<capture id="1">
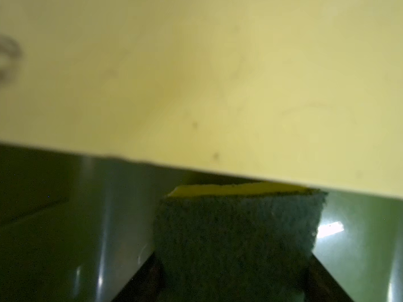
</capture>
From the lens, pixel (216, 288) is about 7.0 centimetres away.
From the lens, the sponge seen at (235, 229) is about 6.6 centimetres away.
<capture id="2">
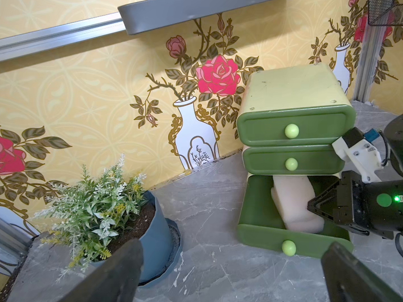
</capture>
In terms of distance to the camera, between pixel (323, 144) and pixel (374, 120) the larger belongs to pixel (374, 120).
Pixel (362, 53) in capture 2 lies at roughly 59.0 centimetres from the camera.
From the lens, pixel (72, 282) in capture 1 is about 10.1 centimetres away.
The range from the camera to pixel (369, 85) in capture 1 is 3.1 centimetres.
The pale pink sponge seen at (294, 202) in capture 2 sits 33.8 centimetres from the camera.
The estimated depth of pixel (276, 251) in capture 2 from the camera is 35.7 centimetres.
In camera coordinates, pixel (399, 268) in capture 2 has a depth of 27.3 centimetres.
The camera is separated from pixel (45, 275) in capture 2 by 49.2 centimetres.
